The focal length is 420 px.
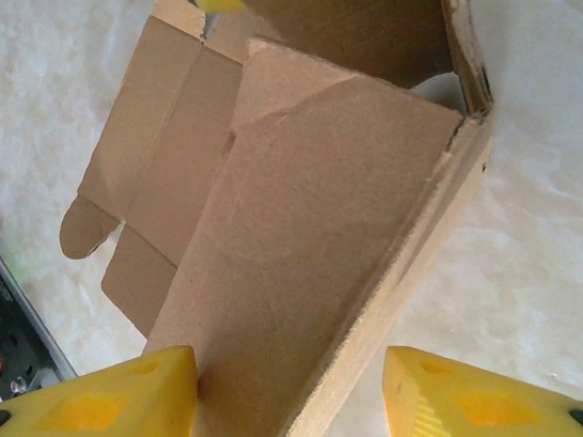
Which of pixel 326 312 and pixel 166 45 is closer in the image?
pixel 326 312

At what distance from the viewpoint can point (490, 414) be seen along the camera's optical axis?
0.073m

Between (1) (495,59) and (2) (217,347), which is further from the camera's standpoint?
(1) (495,59)

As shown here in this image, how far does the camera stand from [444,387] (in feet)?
0.236

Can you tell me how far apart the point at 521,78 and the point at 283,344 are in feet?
0.594

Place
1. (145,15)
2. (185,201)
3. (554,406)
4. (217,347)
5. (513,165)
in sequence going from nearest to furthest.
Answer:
(554,406) → (217,347) → (513,165) → (185,201) → (145,15)

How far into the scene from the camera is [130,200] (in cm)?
31.0

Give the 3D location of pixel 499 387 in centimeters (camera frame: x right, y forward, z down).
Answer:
(3.5, 7.2, 2.9)

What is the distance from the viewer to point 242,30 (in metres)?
0.266

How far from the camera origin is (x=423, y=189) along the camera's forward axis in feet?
0.220

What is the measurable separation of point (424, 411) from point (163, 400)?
0.044 metres

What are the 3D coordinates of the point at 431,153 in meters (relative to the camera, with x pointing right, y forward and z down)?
(0.022, 0.066, -0.010)

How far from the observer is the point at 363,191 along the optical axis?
7.2 cm

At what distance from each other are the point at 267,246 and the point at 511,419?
0.168 ft

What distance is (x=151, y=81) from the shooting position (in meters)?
0.304

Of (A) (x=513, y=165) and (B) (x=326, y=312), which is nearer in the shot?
(B) (x=326, y=312)

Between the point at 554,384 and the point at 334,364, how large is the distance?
0.524 ft

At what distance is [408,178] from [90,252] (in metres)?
0.324

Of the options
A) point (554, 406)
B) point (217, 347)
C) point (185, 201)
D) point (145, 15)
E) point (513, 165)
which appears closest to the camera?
point (554, 406)

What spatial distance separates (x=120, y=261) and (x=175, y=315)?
0.796ft

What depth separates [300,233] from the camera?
7.8cm

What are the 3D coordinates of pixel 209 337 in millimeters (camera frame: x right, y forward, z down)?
(-17, 89, 25)

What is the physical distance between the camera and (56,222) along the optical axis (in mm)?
361
